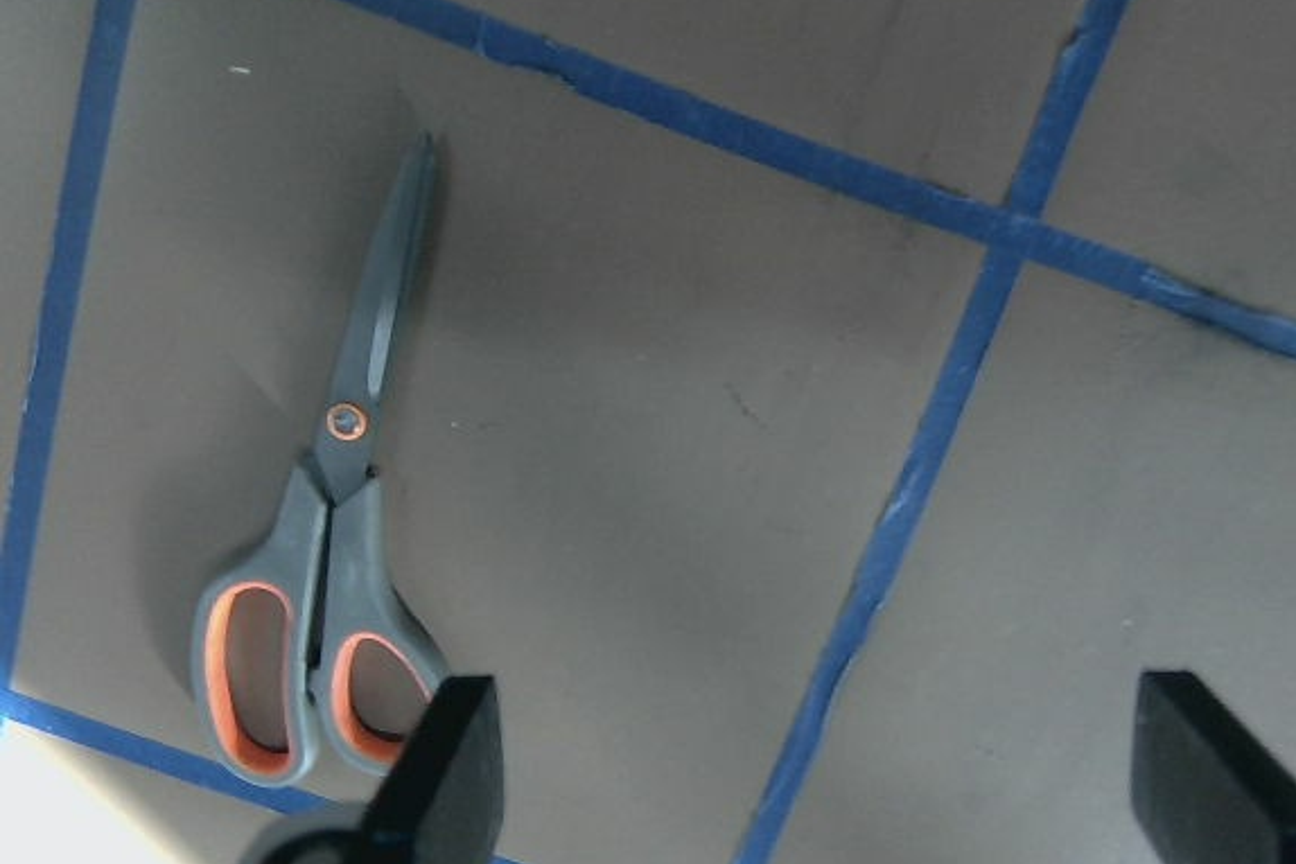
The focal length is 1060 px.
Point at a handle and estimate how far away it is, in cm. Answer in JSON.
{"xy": [274, 576], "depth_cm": 30.0}
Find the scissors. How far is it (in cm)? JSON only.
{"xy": [308, 603], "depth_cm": 30.2}
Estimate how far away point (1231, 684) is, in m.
0.31
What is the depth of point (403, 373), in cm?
29.4
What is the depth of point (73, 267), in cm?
28.9
